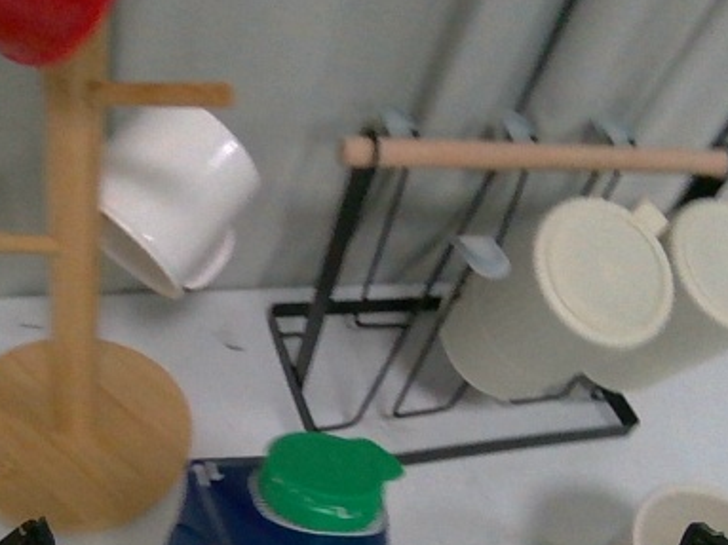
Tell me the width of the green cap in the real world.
28 millimetres.
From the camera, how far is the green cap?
178 millimetres.
